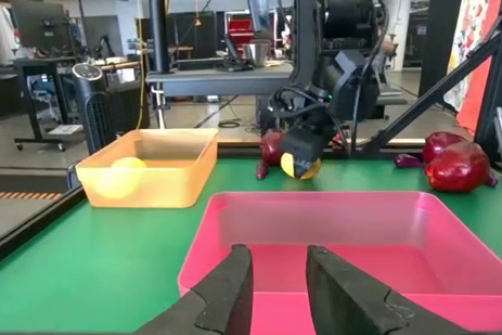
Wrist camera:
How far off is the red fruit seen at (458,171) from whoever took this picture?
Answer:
547 millimeters or so.
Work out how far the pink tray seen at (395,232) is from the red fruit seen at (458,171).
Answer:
They're about 215 millimeters apart.
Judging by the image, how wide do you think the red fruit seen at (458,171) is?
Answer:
Somewhere near 97 millimeters.
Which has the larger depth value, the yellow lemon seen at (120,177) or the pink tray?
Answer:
I think the yellow lemon.
